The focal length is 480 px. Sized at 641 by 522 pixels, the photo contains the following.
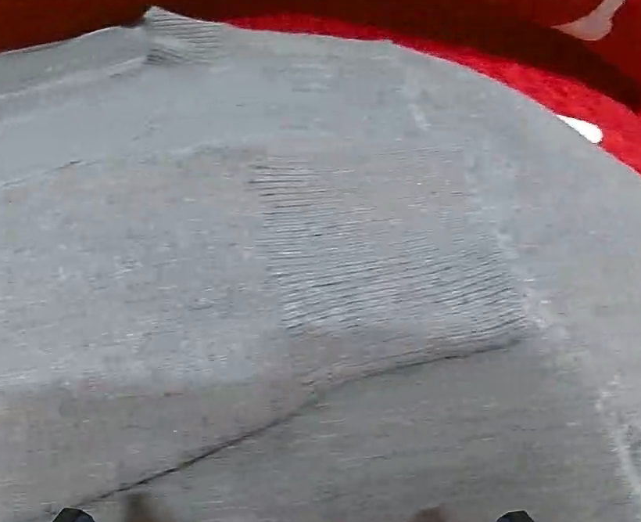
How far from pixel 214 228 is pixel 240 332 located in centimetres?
4.0

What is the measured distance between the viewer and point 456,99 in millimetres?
214

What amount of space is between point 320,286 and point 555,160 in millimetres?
133

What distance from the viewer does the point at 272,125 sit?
0.631ft

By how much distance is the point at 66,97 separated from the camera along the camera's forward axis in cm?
18.7

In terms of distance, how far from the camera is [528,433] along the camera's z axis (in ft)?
0.505

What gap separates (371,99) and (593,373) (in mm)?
146

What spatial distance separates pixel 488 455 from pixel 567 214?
114mm

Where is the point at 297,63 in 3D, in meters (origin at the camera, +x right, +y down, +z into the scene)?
(-0.009, -0.091, 0.208)

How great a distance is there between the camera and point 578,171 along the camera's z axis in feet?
0.688

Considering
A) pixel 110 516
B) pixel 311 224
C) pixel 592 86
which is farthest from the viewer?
pixel 592 86

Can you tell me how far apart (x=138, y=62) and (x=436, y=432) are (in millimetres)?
197

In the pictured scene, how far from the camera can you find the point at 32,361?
0.144 meters

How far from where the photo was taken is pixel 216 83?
0.648ft

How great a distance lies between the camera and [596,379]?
166 mm

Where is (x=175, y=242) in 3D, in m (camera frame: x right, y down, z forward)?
(-0.051, -0.008, 0.168)

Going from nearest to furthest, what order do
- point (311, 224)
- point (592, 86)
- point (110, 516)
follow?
point (110, 516) → point (311, 224) → point (592, 86)

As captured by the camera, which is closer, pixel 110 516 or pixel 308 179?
pixel 110 516

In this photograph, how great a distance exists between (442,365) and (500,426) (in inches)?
1.19

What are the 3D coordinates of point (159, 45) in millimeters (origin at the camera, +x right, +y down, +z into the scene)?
(-71, -105, 203)

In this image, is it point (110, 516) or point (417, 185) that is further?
point (417, 185)

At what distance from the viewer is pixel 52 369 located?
144mm
